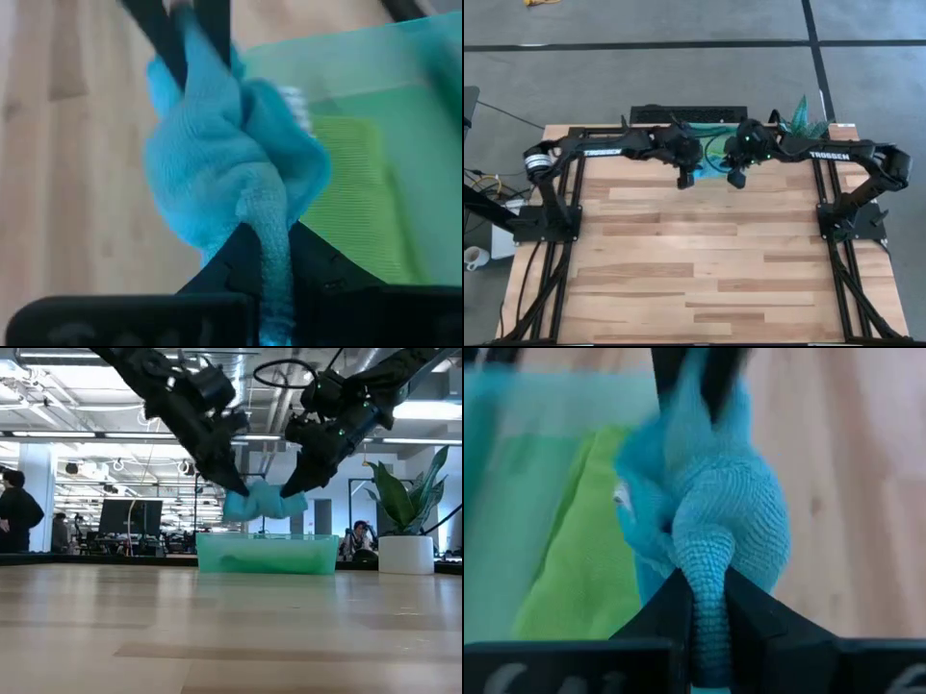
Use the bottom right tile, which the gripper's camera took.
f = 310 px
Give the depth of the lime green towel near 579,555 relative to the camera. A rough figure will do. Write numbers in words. Twenty centimetres
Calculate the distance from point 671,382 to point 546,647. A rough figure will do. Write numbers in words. Ten centimetres
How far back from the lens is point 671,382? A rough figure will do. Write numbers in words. Eleven centimetres
